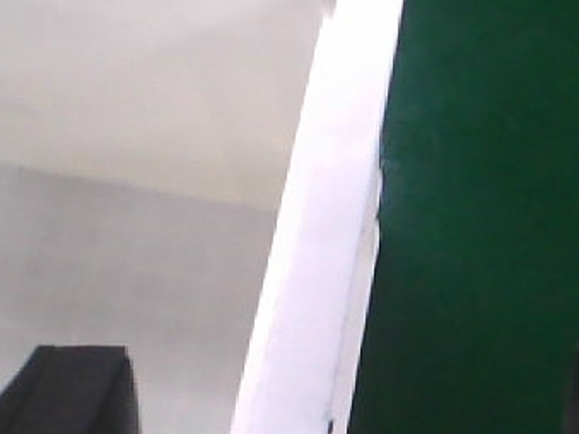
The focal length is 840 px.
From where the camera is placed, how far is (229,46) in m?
0.220

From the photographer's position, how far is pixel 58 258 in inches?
14.94

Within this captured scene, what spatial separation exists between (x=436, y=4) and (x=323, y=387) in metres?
0.303

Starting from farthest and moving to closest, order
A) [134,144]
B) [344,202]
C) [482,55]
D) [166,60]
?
1. [482,55]
2. [134,144]
3. [166,60]
4. [344,202]

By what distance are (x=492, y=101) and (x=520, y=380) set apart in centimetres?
12.9

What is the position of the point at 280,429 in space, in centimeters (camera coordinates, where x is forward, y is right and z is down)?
(13.9, -0.1, 3.4)

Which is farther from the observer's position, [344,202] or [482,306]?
[482,306]

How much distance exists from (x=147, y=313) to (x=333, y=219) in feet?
0.739

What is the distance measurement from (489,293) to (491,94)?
9.6cm

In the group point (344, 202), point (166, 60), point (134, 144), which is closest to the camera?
point (344, 202)

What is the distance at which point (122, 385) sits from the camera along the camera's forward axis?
10.9cm

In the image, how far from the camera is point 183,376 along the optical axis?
0.353 meters

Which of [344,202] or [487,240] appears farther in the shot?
[487,240]

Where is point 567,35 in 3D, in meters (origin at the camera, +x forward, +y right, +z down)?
(0.394, 0.133, -0.087)

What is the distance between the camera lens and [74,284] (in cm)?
37.5

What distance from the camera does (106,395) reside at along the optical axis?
0.341ft

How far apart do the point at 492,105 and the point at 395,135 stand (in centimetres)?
4.8

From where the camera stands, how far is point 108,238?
1.244 feet

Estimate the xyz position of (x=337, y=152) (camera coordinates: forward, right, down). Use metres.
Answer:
(0.158, 0.009, -0.012)

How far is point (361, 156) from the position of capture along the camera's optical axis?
0.520ft

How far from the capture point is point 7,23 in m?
0.232

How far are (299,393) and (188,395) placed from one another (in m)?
0.216
